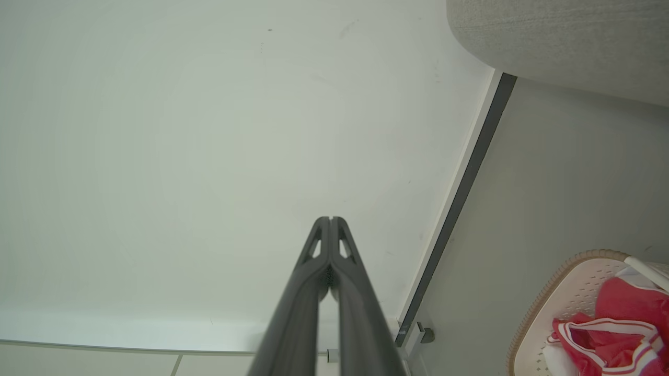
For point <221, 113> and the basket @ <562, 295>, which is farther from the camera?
Point <221, 113>.
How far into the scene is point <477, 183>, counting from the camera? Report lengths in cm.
About 74.5 centimeters.
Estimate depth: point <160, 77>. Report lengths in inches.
About 22.2 inches.
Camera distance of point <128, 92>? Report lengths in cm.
About 57.5 centimeters.
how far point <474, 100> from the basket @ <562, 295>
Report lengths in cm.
About 48.7 centimeters.
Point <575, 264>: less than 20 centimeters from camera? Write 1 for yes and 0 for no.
0
